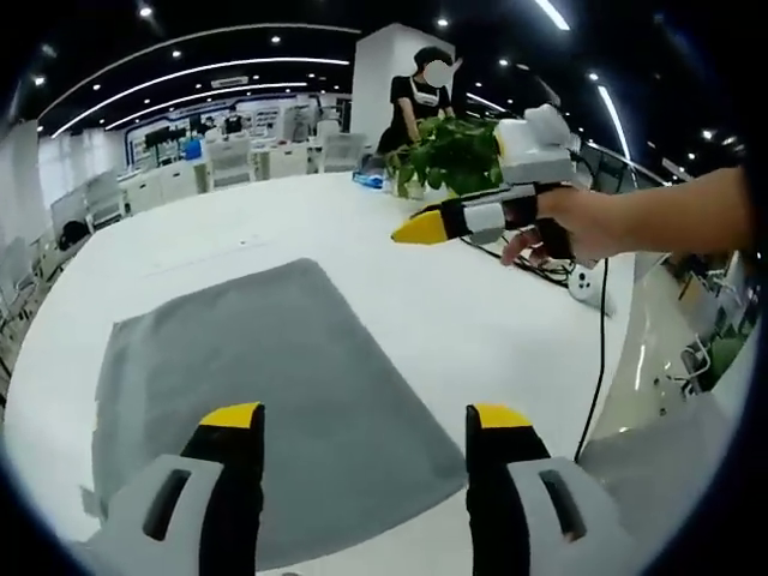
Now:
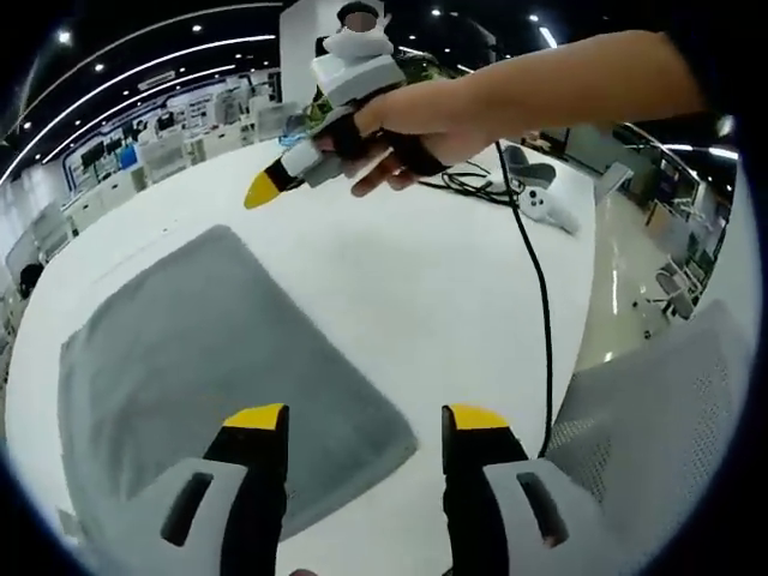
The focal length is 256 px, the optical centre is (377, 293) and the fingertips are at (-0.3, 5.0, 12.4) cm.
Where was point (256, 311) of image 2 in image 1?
[335, 346]
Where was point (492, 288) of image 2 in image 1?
[542, 361]
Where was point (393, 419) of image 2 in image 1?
[453, 456]
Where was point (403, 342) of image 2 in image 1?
[469, 396]
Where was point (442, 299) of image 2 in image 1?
[503, 365]
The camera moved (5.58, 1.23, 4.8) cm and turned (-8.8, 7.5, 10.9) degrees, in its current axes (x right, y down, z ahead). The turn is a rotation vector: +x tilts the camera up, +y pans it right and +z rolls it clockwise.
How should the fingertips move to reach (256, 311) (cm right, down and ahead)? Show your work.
Match in image 1: (335, 346)
Lens distortion: too large to triangulate
Depth by eye ≈ 22.5 cm
Right of the camera ≈ -11.6 cm
Down from the camera ≈ 1.7 cm
Offset = (right, down, depth) - fingertips = (-11.6, 1.7, 22.5) - (-0.3, 5.0, 12.4) = (-11.3, -3.3, 10.1) cm
Would the fingertips close on that exact spot? no
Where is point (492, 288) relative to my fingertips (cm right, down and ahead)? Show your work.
Match in image 1: (542, 361)
Lens distortion: too large to triangulate
Depth by eye ≈ 26.0 cm
Right of the camera ≈ 12.7 cm
Down from the camera ≈ -0.5 cm
Offset = (right, down, depth) - fingertips = (12.7, -0.5, 26.0) - (-0.3, 5.0, 12.4) = (13.0, -5.5, 13.6) cm
Would the fingertips close on that exact spot? no
